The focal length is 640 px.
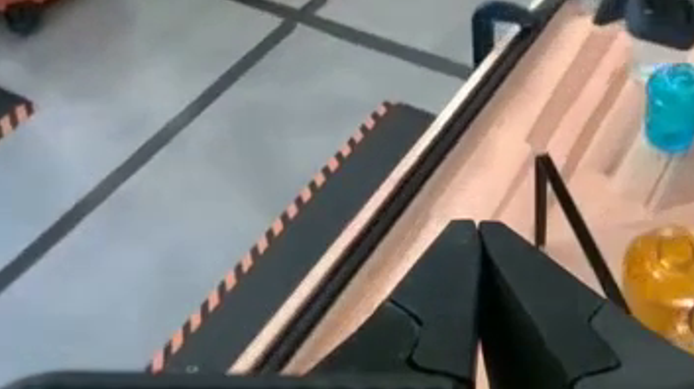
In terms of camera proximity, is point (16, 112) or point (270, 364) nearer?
point (270, 364)

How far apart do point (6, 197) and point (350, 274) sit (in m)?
1.831

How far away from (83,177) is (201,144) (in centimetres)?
38.4

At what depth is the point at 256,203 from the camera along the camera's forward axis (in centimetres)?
192.8

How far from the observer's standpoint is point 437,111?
6.627 feet

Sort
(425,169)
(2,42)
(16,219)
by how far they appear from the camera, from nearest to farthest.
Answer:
(425,169)
(16,219)
(2,42)

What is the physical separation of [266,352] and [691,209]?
1.424 ft

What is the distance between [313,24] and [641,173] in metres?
1.932

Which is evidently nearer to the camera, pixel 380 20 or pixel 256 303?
pixel 256 303

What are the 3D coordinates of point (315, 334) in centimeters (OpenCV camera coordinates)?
(-2.8, 13.7, 64.8)

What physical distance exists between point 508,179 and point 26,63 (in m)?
2.452

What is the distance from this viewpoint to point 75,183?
7.015 feet

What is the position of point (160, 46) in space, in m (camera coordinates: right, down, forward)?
(-0.717, -0.582, 2.540)

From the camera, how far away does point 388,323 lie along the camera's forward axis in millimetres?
70

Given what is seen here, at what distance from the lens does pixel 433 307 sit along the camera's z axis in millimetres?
73

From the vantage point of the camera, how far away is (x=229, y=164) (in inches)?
81.11

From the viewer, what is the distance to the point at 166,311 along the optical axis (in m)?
1.759

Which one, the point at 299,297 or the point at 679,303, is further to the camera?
the point at 299,297

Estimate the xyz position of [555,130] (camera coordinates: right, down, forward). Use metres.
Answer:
(0.253, -0.077, 0.746)

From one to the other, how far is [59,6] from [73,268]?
4.862 feet

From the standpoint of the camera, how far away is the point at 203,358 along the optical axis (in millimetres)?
1633

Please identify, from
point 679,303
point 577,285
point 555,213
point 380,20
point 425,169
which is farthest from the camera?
point 380,20

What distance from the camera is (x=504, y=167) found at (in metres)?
0.728
